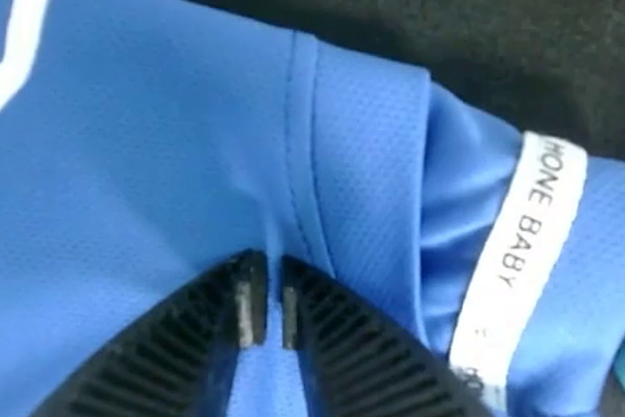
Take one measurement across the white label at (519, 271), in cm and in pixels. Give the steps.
Actual size ≈ 1.4 cm
Edge pixels: (480, 257), (547, 281)
Apparent size = √((547 − 480)² + (281 − 257)²) = 71 px
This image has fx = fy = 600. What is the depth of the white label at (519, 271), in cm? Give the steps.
Depth = focal length × actual size / apparent size = 600 × 1.4 / 71 = 11.8 cm
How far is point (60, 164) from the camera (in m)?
0.131
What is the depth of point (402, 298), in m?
0.124
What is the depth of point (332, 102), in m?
0.121
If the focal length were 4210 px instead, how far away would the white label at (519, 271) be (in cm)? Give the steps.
Depth = focal length × actual size / apparent size = 4210 × 1.4 / 71 = 83.0 cm
